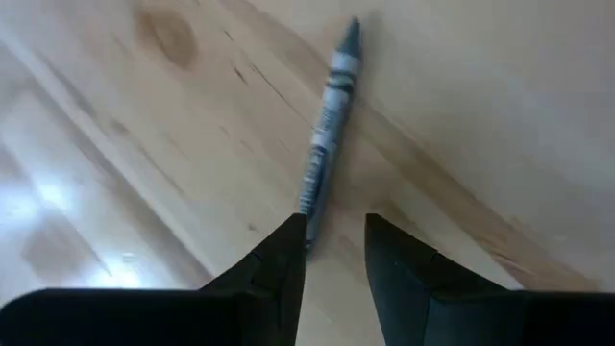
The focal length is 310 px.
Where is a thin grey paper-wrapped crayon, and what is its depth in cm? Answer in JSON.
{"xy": [328, 122], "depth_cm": 10.9}
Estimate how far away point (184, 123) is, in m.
0.133
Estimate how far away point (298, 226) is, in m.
0.092
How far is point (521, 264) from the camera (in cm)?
10.0
